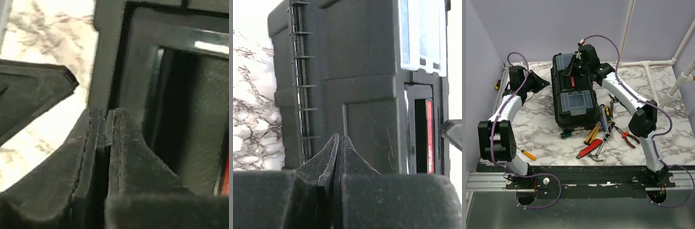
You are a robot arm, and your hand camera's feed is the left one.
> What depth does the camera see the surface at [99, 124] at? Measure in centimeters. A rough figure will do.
12 centimeters.
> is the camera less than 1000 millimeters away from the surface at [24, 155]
Yes.
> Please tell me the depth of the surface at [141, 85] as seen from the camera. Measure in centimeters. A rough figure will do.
17 centimeters.
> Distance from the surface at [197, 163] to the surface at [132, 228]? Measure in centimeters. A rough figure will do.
13 centimeters.
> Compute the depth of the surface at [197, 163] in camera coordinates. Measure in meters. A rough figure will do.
0.16 meters.
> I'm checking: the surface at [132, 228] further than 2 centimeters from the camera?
Yes.
